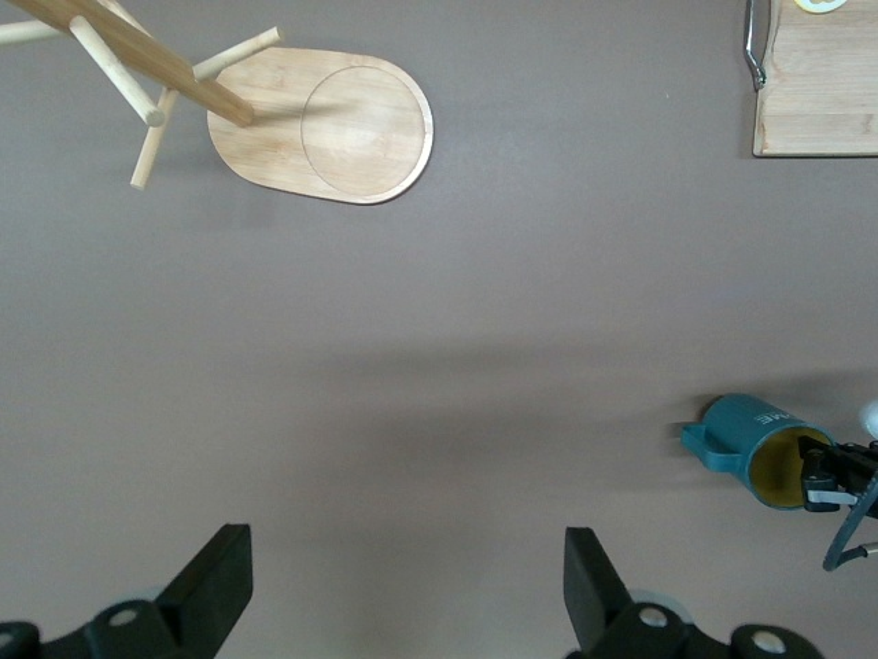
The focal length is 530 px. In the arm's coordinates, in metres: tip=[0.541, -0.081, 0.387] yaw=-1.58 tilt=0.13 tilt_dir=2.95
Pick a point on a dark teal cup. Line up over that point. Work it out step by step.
Dark teal cup: at (745, 438)
Going straight down, the gripper lands at: (442, 315)
Gap right in the picture ~ 0.268 m
Gap up in the picture ~ -0.096 m
Picture right, in the arm's axes = (cos(yaw), sin(yaw)) = (cos(-1.58), sin(-1.58)) = (-0.009, -1.000)
Picture up, in the arm's axes = (-sin(yaw), cos(yaw)) = (1.000, -0.009)
Move = gap right * picture right + gap up * picture up = 0.268 * (-0.009, -1.000) + (-0.096) * (1.000, -0.009) = (-0.098, -0.267) m
Target = tip + move = (0.541, -0.081) + (-0.098, -0.267) = (0.443, -0.348) m
Length of the move = sqrt((-0.098)**2 + (-0.267)**2) = 0.284 m
Lined up before moving (within 0.02 m)? 0.284 >= 0.02, so no
